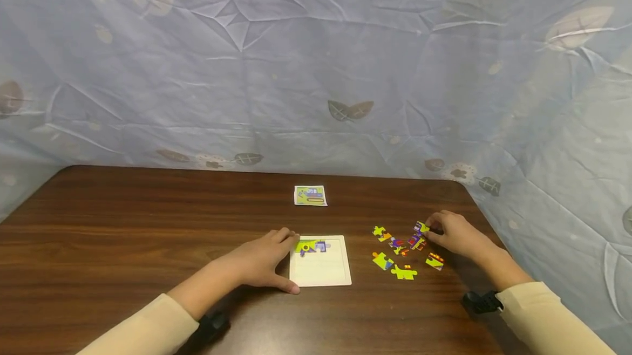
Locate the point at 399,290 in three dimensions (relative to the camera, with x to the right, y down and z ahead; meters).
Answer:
(0.148, 0.221, 0.463)

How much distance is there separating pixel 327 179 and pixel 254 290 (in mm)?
344

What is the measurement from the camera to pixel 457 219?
19.40 inches

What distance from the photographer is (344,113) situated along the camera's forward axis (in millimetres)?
515

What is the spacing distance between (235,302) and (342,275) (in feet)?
0.600

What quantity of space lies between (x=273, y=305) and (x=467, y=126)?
54.6cm

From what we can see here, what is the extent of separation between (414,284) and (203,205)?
468mm

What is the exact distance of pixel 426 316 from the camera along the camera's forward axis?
0.430m

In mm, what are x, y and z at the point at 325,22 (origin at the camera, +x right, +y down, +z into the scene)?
(14, -254, 377)

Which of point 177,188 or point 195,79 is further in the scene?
point 177,188

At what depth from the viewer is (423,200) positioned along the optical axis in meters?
0.652

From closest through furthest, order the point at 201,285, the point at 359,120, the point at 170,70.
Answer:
the point at 201,285 → the point at 170,70 → the point at 359,120

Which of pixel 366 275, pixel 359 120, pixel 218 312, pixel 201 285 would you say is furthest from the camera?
pixel 359 120

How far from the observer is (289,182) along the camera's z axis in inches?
25.75

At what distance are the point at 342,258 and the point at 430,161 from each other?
357mm

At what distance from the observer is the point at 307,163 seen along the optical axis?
0.650m

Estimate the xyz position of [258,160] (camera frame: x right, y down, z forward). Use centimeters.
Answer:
(-13.6, -4.5, 62.0)

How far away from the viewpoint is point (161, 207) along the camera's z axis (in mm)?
577

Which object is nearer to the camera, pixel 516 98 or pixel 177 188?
pixel 516 98

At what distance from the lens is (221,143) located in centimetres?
56.8

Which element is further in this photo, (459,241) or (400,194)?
(400,194)

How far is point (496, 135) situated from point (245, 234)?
0.587 metres

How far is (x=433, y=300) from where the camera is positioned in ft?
1.477
